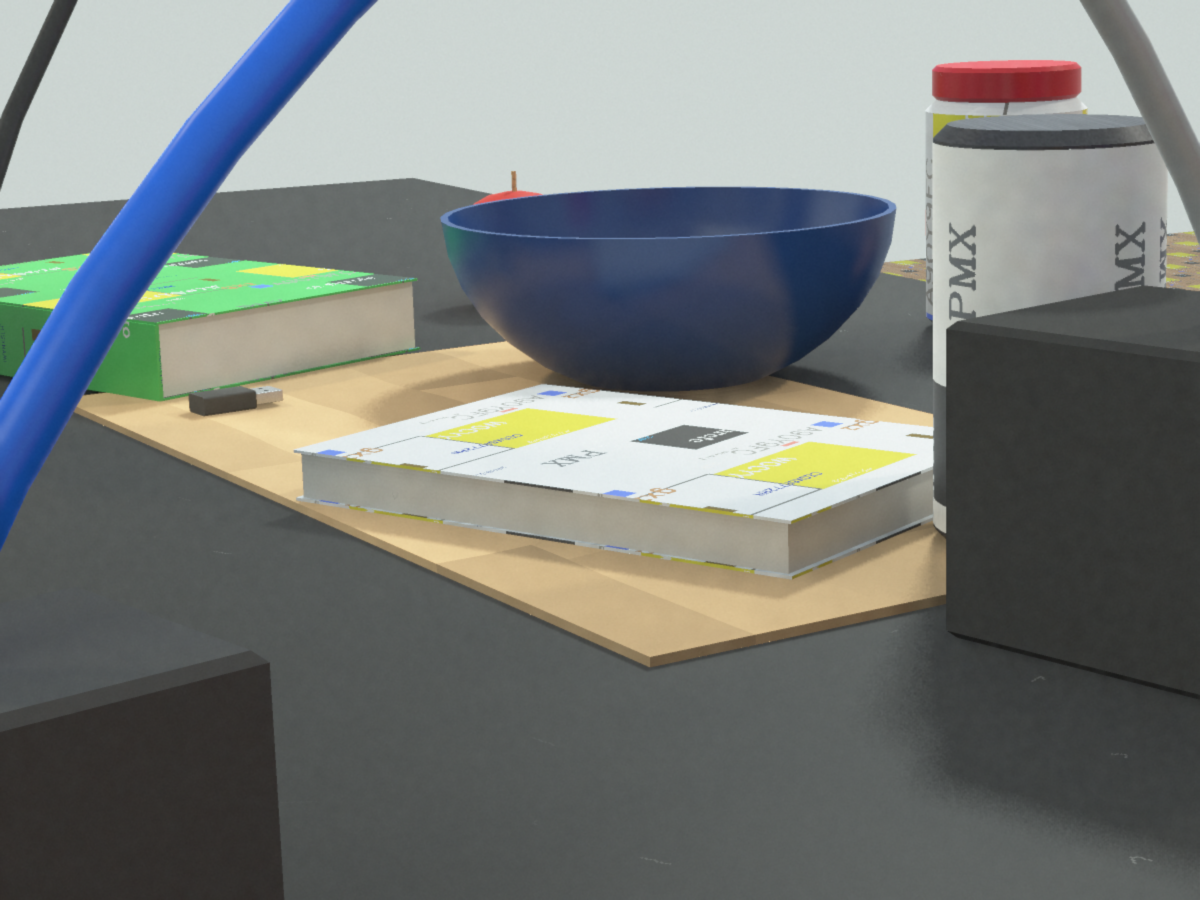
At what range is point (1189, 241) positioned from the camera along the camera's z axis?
6408 millimetres

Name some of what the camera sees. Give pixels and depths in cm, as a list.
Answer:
- book (641, 476): 72.6 cm

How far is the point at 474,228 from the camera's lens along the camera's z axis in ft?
3.322

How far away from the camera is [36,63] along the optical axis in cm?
42.1

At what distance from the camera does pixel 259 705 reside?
36.8 centimetres

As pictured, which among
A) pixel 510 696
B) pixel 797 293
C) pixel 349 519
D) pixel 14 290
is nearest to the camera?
pixel 510 696

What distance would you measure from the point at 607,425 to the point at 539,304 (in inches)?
4.90

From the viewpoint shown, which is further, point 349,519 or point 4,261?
point 4,261

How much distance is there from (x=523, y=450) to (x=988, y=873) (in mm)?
330

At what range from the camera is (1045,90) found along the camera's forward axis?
41.01 inches

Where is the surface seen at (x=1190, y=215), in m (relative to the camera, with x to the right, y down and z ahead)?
(0.142, -0.056, 0.575)

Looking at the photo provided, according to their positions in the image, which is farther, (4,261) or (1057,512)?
(4,261)

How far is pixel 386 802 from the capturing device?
513 millimetres

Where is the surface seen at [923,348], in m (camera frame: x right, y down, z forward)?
(0.142, -0.044, 1.047)

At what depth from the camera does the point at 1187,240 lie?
21.094 feet

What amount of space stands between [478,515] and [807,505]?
11.2cm

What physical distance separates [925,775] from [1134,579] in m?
0.086

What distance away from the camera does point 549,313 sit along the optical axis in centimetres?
91.6
